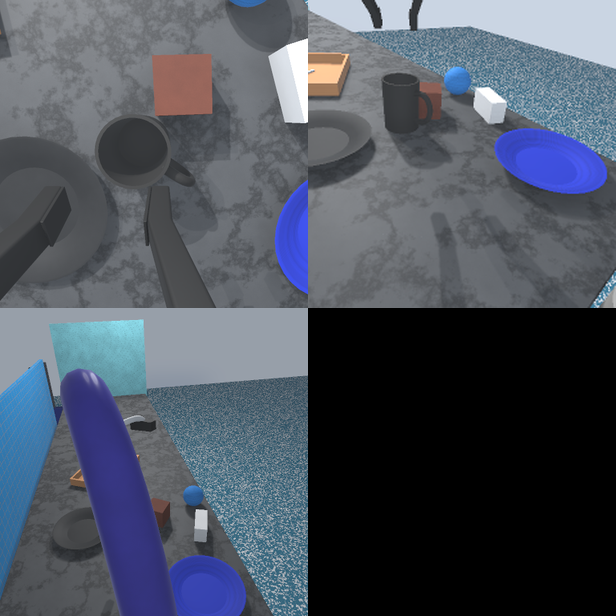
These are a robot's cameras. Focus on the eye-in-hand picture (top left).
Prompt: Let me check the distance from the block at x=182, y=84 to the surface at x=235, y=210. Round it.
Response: 18 cm

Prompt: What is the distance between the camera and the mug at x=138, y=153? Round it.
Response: 31 cm

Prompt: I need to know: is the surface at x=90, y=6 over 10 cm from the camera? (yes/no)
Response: Yes

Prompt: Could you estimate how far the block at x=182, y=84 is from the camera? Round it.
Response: 24 cm

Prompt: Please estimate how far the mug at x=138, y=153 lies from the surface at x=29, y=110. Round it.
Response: 13 cm

